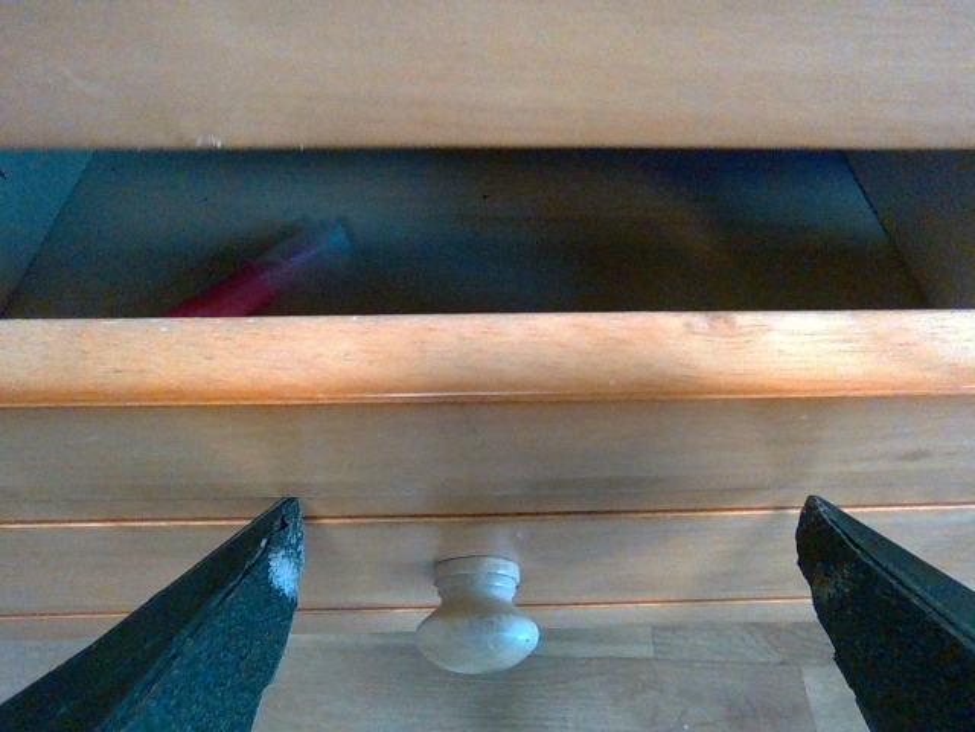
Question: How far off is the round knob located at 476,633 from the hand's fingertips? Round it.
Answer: 3 cm.

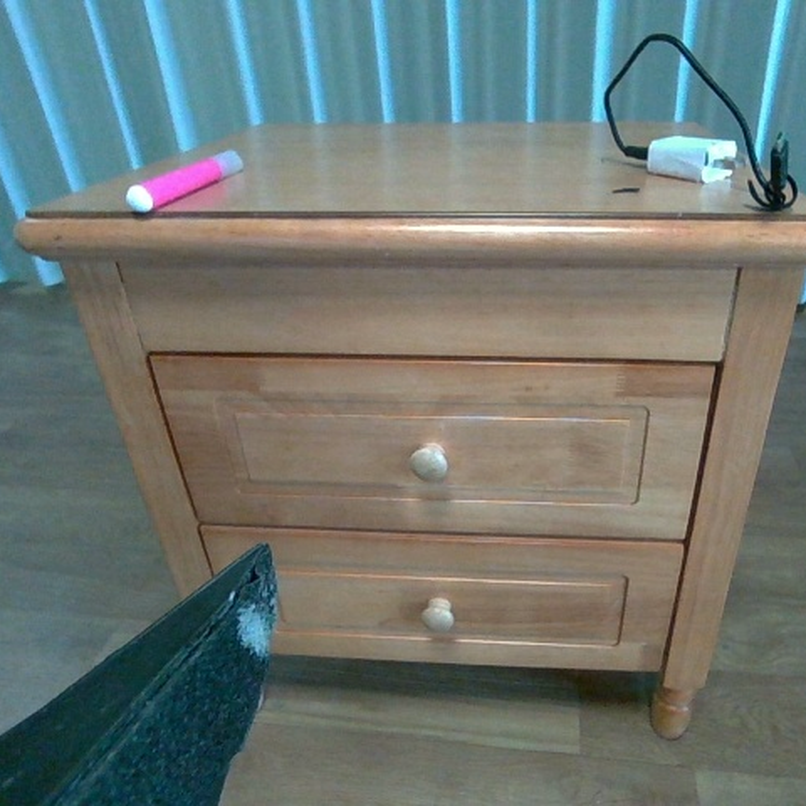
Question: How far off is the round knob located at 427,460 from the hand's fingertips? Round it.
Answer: 35 cm.

